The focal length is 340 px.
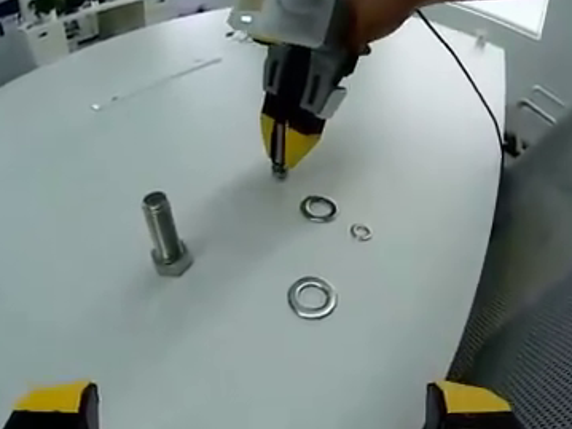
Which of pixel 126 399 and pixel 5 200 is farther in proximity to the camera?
pixel 5 200

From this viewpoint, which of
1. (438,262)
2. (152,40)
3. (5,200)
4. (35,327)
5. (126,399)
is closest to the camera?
(126,399)

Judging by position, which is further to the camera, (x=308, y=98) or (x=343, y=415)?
(x=308, y=98)

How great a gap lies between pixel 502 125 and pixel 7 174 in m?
0.848

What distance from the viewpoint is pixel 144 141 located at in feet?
1.321

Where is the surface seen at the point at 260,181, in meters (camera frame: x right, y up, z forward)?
(-0.026, 0.035, 0.346)

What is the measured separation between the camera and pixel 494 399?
0.085 m

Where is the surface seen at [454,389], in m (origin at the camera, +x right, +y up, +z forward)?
(0.060, -0.058, 0.094)

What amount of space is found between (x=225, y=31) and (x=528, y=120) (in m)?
1.320

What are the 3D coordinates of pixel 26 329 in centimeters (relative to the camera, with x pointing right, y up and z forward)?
(-20.2, -8.7, 19.4)

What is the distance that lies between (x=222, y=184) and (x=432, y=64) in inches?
31.20

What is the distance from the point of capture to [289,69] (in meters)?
0.297

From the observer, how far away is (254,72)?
611mm

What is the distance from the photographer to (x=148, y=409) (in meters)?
0.171

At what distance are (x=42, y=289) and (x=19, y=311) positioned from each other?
0.029 metres

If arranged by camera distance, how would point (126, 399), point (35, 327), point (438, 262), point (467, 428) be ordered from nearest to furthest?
point (467, 428) → point (126, 399) → point (35, 327) → point (438, 262)

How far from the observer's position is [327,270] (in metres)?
0.267

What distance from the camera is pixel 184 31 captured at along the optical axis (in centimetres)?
91.8

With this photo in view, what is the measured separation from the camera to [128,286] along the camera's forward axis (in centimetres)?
23.8

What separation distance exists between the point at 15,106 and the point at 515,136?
1755 mm

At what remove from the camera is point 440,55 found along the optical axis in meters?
0.958

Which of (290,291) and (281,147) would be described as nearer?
(290,291)

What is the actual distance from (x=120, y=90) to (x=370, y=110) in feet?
1.450
